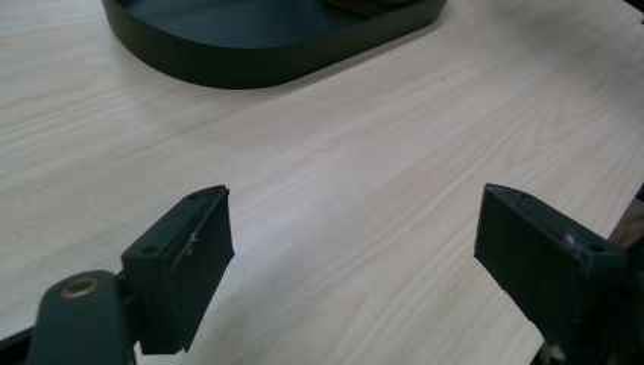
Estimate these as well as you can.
Camera-to-spot at (x=353, y=180) range? I need it in cm. A rough figure will do. -> 18
In the actual world, the spot at (x=353, y=180) is how far from the spot at (x=29, y=78)? I need it in cm. A rough figure will do. -> 18
Next: the spot at (x=248, y=297) or the spot at (x=506, y=46), which is closer to the camera? -> spot at (x=248, y=297)
